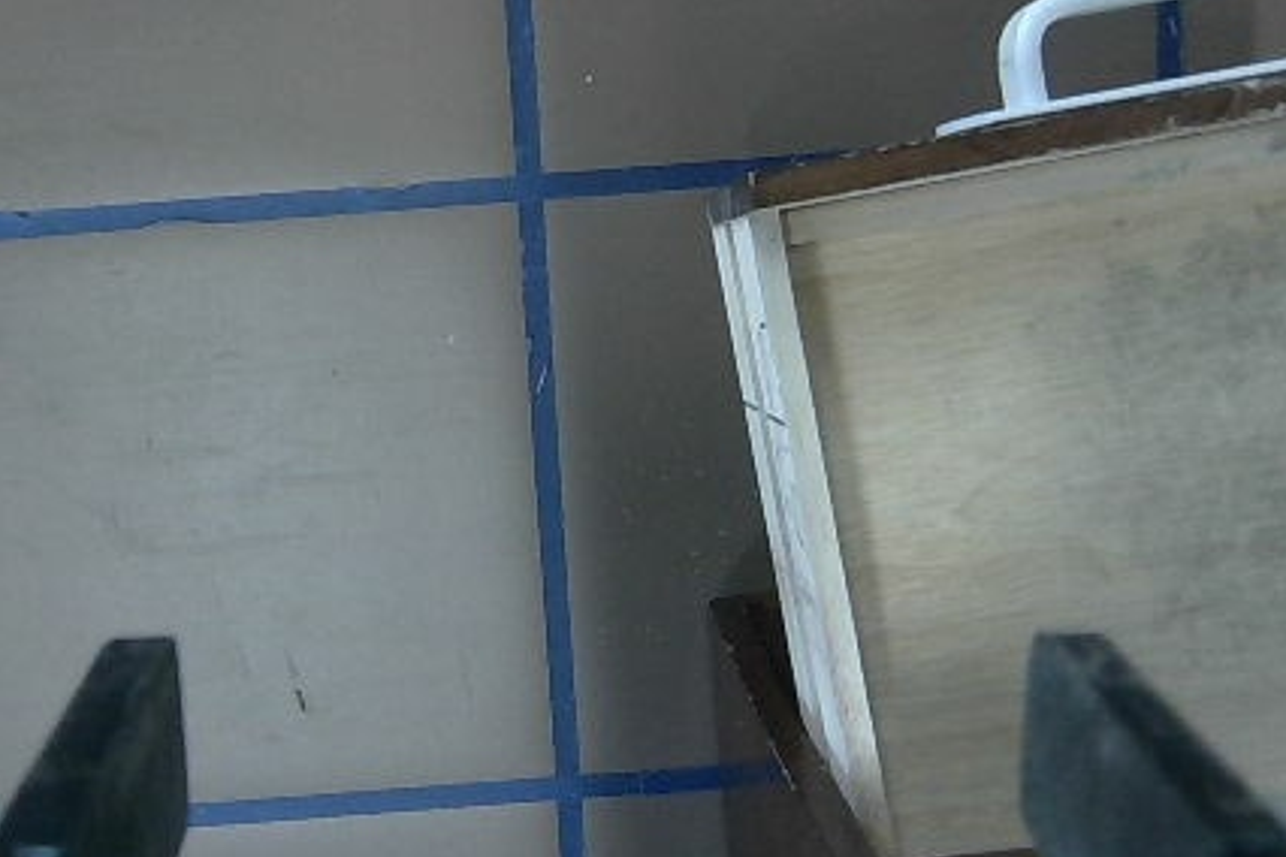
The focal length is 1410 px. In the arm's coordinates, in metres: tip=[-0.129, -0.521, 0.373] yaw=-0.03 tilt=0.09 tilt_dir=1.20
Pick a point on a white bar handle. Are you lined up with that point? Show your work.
White bar handle: pixel (1024, 40)
Spot straight below the gripper: (527, 286)
Offset right in the picture: about 0.131 m
Offset up in the picture: about 0.080 m
Picture right, in the arm's axes = (cos(yaw), sin(yaw)) = (cos(-0.03), sin(-0.03)) = (1.000, -0.030)
Picture up, in the arm's axes = (-sin(yaw), cos(yaw)) = (0.030, 1.000)
Move = offset right * picture right + offset up * picture up = 0.131 * (1.000, -0.030) + 0.080 * (0.030, 1.000) = (0.133, 0.076) m
Goal = tip + move = (-0.129, -0.521) + (0.133, 0.076) = (0.004, -0.445) m
Distance to move = sqrt(0.133^2 + 0.076^2) = 0.153 m
Lined up (within 0.02 m)? 0.153 >= 0.02, so no
